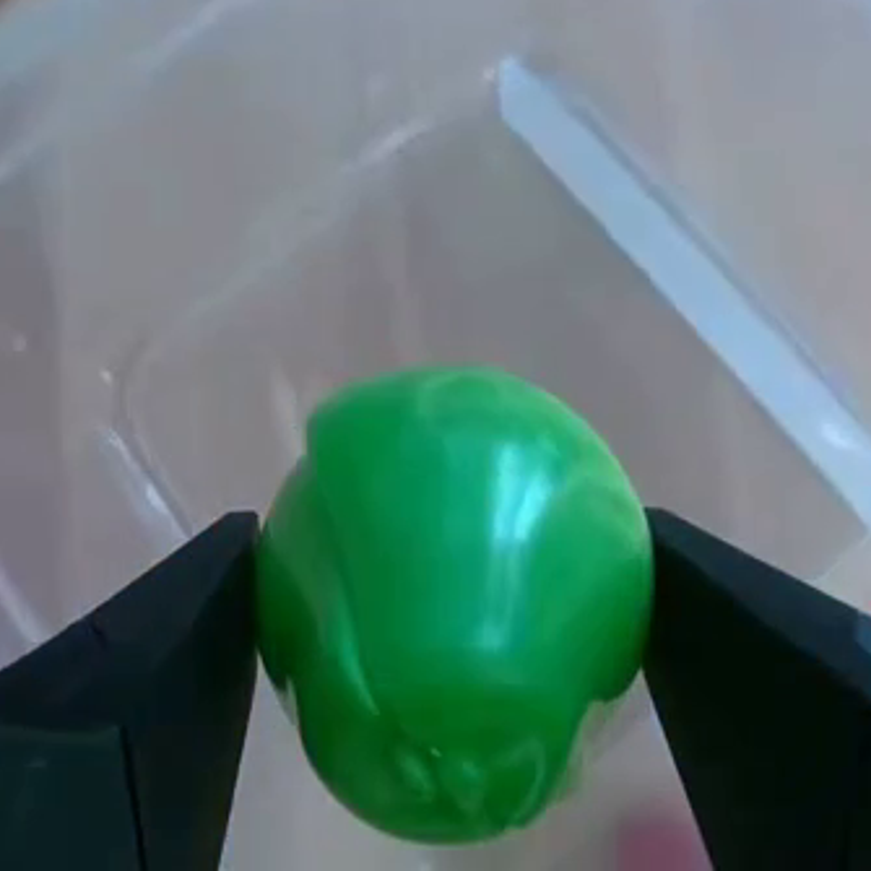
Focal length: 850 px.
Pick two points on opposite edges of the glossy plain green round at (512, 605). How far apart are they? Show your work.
Actual size ≈ 4.1 cm
Opposite edges: (258, 605), (651, 605)
Apparent size = 651 - 258 = 393 px
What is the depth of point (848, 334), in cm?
17.1
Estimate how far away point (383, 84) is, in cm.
18.4
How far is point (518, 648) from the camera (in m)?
0.077
